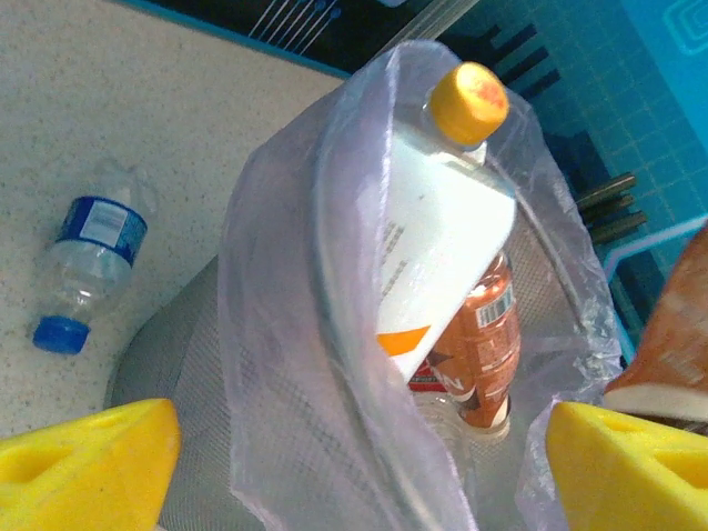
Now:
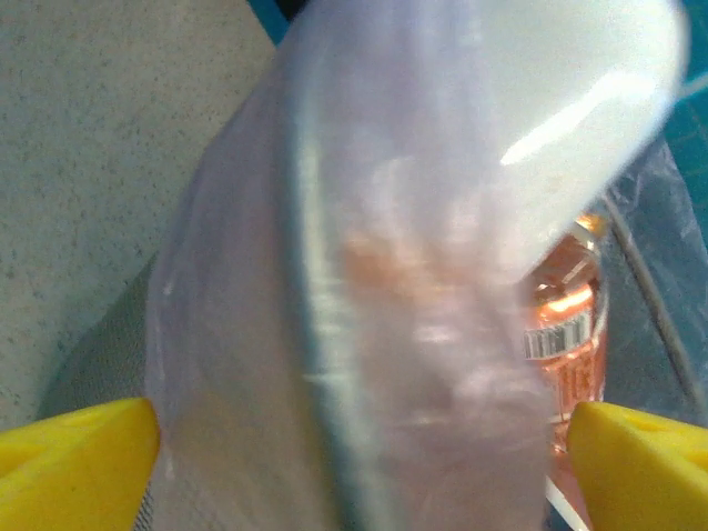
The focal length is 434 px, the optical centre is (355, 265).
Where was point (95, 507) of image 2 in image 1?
on the gripper
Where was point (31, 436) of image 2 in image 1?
on the gripper
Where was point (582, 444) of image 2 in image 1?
on the gripper
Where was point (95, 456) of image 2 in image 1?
on the gripper
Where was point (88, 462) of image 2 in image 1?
on the gripper
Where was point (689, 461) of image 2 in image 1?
on the gripper
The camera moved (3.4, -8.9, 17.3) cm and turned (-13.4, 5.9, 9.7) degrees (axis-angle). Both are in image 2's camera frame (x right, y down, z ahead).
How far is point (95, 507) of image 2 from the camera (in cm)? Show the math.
Match in image 1: it moves with the camera, so can't triangulate
Depth: about 7.4 cm
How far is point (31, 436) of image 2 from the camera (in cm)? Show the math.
Match in image 1: it moves with the camera, so can't triangulate
Depth: about 7.2 cm
